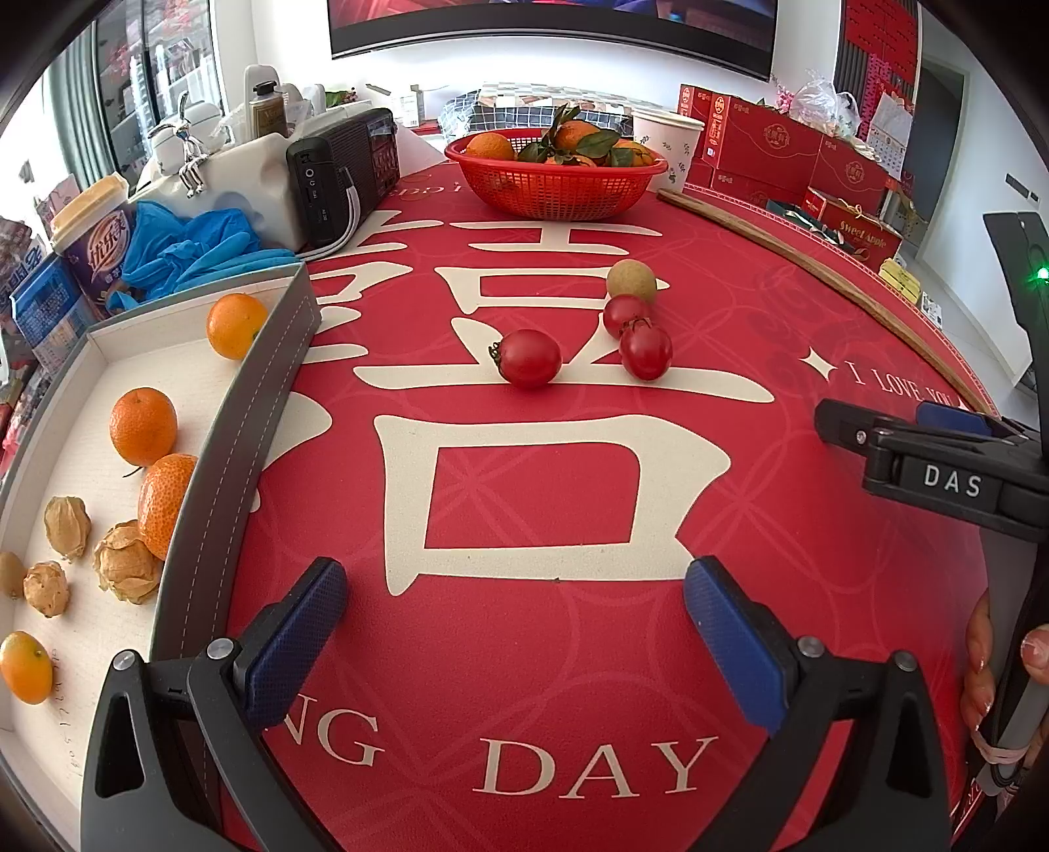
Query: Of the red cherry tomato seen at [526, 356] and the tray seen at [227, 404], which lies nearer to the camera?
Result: The tray
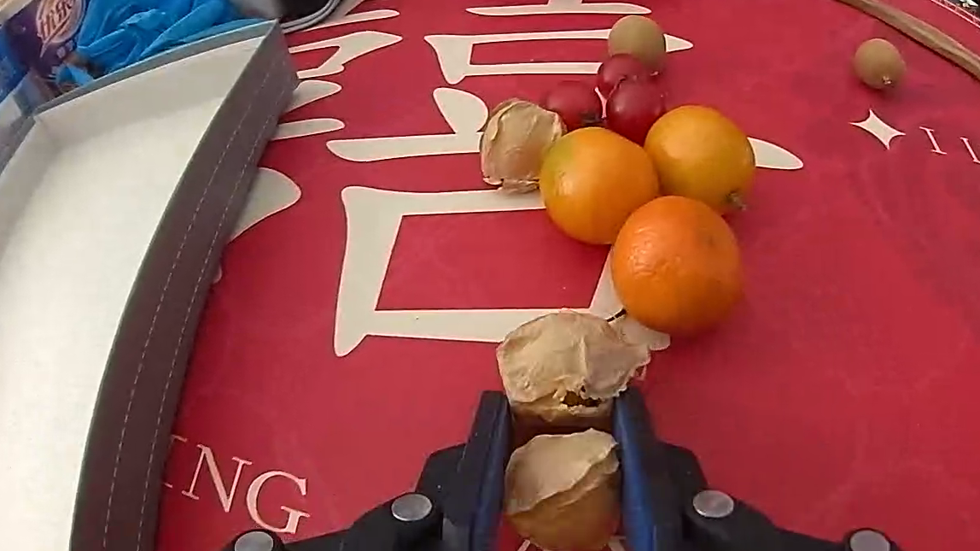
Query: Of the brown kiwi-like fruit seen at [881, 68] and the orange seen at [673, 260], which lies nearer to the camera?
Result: The orange
